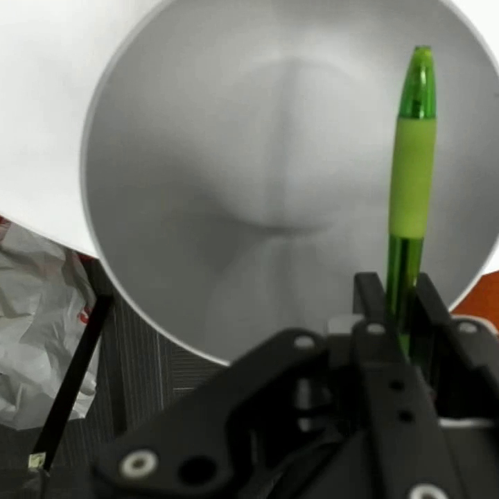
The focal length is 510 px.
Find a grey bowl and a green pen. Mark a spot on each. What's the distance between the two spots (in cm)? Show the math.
Grey bowl: pixel (236, 156), depth ≈ 24.2 cm
Green pen: pixel (415, 125), depth ≈ 13.5 cm
Difference in the image plane ≈ 6.1 cm
Depth difference = 24.2 - 13.5 = 10.7 cm
Total distance = sqrt(difference in the image plane^2 + depth difference^2) = sqrt(6.1^2 + 10.7^2) = 12.3 cm
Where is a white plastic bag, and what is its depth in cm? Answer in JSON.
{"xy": [3, 338], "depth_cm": 80.9}
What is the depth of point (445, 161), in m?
0.226
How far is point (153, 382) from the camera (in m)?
1.223
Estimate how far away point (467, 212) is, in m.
0.221
